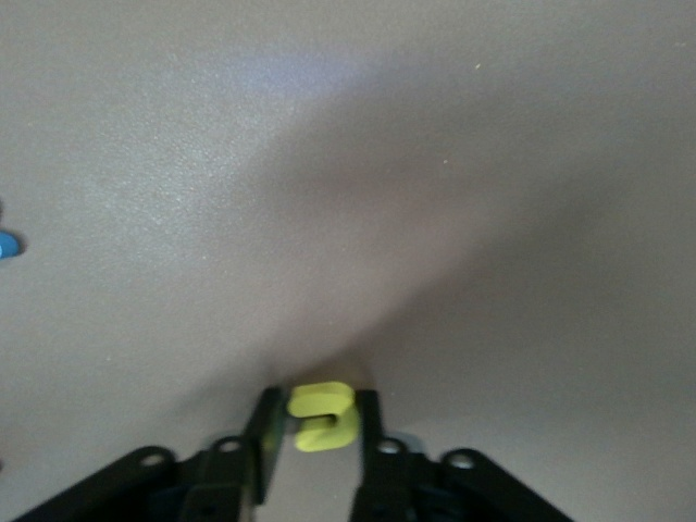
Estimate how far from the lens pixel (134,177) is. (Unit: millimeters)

~141 mm

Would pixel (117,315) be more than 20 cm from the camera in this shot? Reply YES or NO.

NO

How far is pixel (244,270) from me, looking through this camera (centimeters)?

~14.8 cm

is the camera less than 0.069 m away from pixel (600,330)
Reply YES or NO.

NO

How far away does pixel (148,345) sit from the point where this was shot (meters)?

~0.154 m

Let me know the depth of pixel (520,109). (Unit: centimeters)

~13.6 cm

